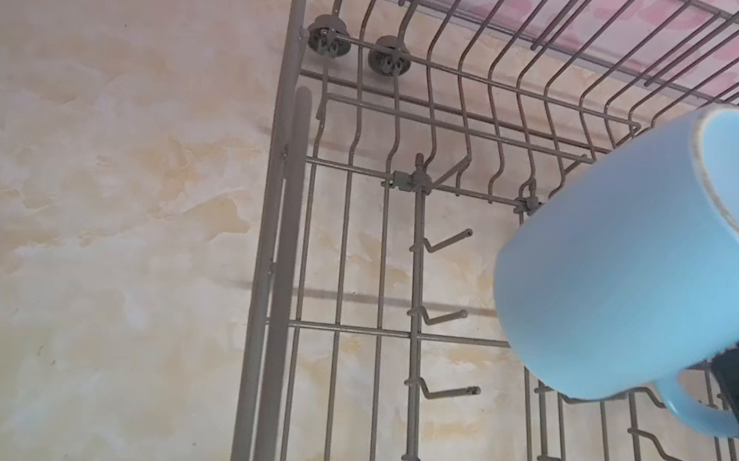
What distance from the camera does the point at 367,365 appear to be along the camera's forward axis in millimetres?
369

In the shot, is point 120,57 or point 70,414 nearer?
point 70,414

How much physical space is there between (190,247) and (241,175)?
60mm

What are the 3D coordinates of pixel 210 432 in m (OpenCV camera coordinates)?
(-0.097, 0.118, 0.330)

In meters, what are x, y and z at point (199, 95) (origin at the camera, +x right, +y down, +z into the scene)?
(-0.122, -0.093, 0.392)

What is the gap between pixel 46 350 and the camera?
0.321 m

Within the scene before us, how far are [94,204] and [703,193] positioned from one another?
346 mm

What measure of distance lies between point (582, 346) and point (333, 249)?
0.232 m

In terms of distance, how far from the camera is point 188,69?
1.300 ft

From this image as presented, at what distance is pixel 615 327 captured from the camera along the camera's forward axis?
167mm

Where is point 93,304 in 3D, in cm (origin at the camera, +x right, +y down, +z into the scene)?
(-16.6, 4.3, 33.4)

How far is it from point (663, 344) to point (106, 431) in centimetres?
30.4

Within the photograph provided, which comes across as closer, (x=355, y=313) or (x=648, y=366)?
(x=648, y=366)

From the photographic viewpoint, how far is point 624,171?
15.9cm

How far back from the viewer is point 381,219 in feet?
1.323

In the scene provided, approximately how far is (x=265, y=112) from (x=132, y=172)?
4.00 inches

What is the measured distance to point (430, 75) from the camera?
1.441ft

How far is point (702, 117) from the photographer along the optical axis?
0.147 m

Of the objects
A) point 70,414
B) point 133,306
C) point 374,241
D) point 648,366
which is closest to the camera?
point 648,366

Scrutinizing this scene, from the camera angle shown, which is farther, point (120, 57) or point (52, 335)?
point (120, 57)

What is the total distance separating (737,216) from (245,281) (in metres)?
0.298

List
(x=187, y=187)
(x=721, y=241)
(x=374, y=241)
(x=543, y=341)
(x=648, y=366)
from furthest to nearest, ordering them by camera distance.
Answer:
1. (x=374, y=241)
2. (x=187, y=187)
3. (x=543, y=341)
4. (x=648, y=366)
5. (x=721, y=241)

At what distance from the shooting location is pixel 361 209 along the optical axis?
402 millimetres
